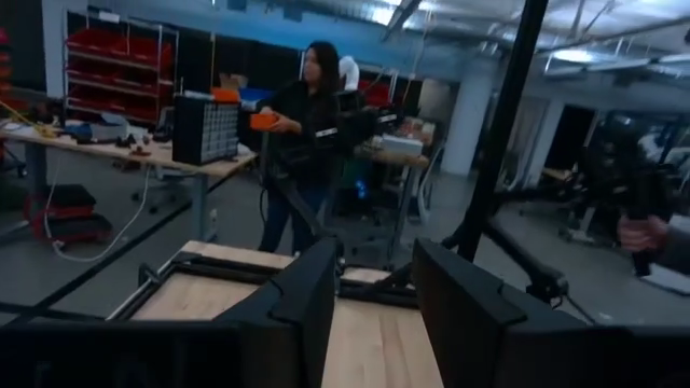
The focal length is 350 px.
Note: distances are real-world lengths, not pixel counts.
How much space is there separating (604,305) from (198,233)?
3344mm

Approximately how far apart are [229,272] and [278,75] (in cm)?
401.8

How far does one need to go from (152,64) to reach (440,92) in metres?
3.762

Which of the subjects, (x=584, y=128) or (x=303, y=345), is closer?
(x=303, y=345)

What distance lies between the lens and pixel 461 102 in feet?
16.176

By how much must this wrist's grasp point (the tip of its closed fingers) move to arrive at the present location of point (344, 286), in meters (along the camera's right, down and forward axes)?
(-0.018, 0.220, 0.832)

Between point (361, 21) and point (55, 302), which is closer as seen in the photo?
point (55, 302)

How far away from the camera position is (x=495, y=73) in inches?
190.87

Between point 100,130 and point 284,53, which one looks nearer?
point 100,130

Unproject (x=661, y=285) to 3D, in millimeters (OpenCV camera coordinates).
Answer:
(2974, 831, 3270)

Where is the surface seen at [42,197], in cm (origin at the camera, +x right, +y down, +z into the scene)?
(-223.9, 0.3, 253.4)

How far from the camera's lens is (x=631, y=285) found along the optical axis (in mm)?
3357

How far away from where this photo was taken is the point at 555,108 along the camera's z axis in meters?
4.793

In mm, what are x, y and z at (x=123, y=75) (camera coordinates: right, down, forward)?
(-2782, -1508, 4291)

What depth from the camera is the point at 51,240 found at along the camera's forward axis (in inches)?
96.64

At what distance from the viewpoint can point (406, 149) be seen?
2.527 meters

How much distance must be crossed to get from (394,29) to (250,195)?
9.246 feet

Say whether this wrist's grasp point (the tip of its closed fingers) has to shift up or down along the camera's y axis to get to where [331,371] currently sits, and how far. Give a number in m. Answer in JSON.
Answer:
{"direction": "down", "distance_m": 0.316}

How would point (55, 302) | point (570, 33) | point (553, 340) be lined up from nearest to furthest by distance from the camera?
1. point (553, 340)
2. point (55, 302)
3. point (570, 33)

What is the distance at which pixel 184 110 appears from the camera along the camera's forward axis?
2009 millimetres

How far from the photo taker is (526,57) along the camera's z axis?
0.746 meters

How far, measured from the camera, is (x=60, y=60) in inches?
166.87

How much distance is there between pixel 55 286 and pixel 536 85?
553.1cm

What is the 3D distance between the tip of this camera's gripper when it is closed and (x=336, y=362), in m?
0.661

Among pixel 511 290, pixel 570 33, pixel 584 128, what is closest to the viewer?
pixel 511 290

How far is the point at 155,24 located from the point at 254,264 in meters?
4.522

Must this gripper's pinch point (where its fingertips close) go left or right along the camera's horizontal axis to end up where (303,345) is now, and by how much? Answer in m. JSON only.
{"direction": "left", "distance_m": 0.018}
